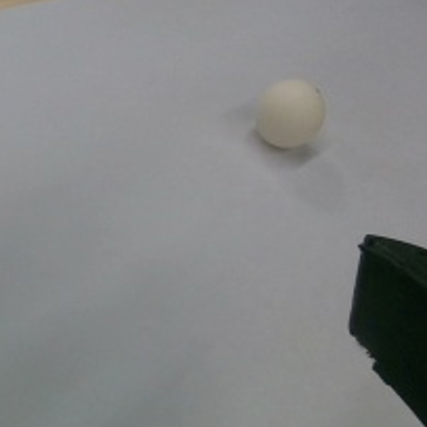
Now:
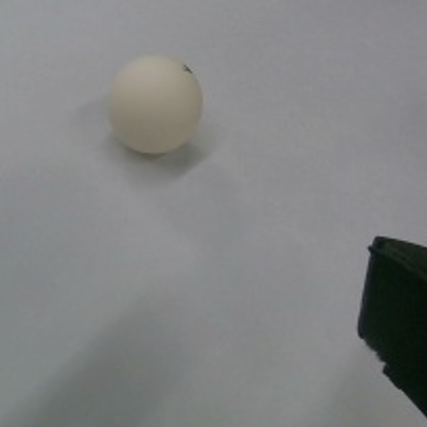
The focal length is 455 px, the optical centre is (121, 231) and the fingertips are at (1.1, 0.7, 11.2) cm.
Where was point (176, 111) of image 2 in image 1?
[307, 119]
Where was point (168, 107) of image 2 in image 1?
[302, 115]
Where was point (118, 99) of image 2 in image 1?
[265, 106]
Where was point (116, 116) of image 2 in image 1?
[262, 118]
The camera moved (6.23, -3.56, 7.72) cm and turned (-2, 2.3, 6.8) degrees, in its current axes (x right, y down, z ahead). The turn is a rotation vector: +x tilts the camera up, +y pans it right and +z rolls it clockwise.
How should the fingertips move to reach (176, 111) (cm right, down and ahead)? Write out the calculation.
Match in image 1: (307, 119)
Lens distortion: small
Corrected for the turn = (307, 119) rotated by (2, -2.3, -6.8) degrees = (272, 84)
Shift in x = 272 - 176 = 96 px
Pixels from centre = 272 - 121 = 151 px
Depth = (focal length * move right - pixels from centre * move ahead) / shift = (455 * 6.23 - 151 * 7.72) / 96 = (2834.65 - 1165.72) / 96 = 1668.93 / 96 = 17.4 cm
Right of the camera = (x - centre x) * depth / focal length = (176 - 121) * 17.4 / 455 = 2.1 cm
Down from the camera = (y - centre y) * depth / focal length = (111 - 231) * 17.4 / 455 = -4.6 cm
Offset = (right, down, depth) - fingertips = (2.1, -4.6, 17.4) - (1.1, 0.7, 11.2) = (1.0, -5.3, 6.2) cm
Between the fingers? no
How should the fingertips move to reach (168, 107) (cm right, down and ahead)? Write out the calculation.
Match in image 1: (302, 115)
Lens distortion: small
Corrected for the turn = (302, 115) rotated by (2, -2.3, -6.8) degrees = (267, 80)
Shift in x = 267 - 168 = 99 px
Pixels from centre = 267 - 121 = 146 px
Depth = (focal length * move right - pixels from centre * move ahead) / shift = (455 * 6.23 - 146 * 7.72) / 99 = (2834.65 - 1127.12) / 99 = 1707.53 / 99 = 17.2 cm
Right of the camera = (x - centre x) * depth / focal length = (168 - 121) * 17.2 / 455 = 1.8 cm
Down from the camera = (y - centre y) * depth / focal length = (107 - 231) * 17.2 / 455 = -4.7 cm
Offset = (right, down, depth) - fingertips = (1.8, -4.7, 17.2) - (1.1, 0.7, 11.2) = (0.7, -5.4, 6.0) cm
Between the fingers? no
